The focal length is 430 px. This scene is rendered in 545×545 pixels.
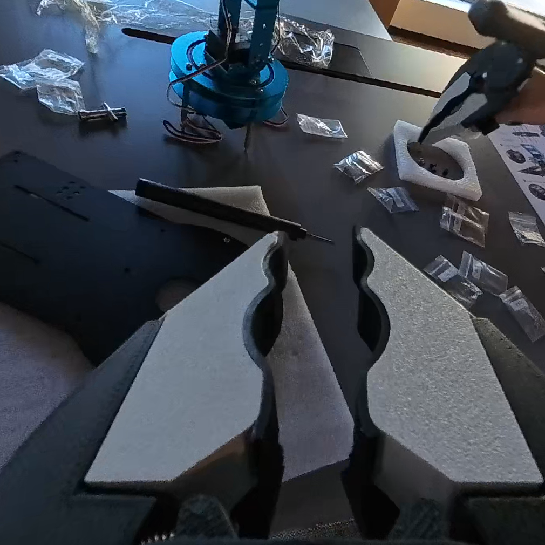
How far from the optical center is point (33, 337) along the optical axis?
12.57 inches

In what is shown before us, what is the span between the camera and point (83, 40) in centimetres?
55.6

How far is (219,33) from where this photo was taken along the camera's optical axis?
0.445 metres

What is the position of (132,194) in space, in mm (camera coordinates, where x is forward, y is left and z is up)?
(415, 123, 70)

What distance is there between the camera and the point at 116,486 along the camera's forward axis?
2.63 inches

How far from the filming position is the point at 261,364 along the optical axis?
0.086m

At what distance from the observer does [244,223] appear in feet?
1.374

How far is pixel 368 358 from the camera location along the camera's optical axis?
369 mm

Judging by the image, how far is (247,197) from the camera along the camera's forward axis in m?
0.450

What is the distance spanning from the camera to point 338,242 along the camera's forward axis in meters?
0.449
